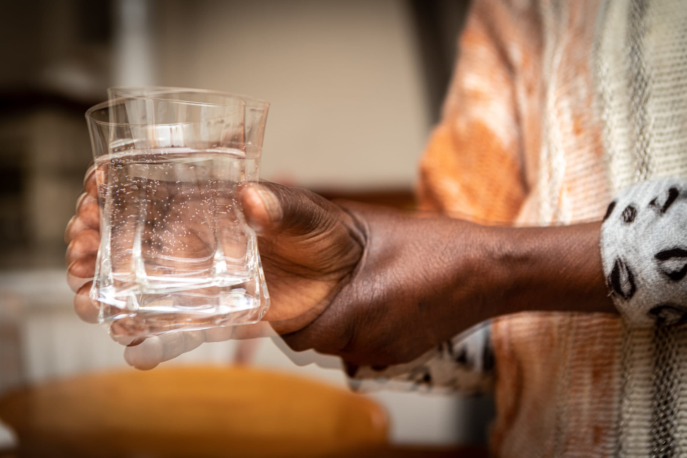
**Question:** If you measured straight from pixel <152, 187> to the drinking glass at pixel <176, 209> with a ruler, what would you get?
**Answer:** 1.3 cm.

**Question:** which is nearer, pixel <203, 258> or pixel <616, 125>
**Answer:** Pixel <203, 258>.

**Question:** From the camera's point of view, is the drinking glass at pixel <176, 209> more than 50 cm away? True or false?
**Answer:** False.

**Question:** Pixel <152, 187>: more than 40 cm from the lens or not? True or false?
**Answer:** False.

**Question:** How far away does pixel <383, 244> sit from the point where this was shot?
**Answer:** 32.4 cm.

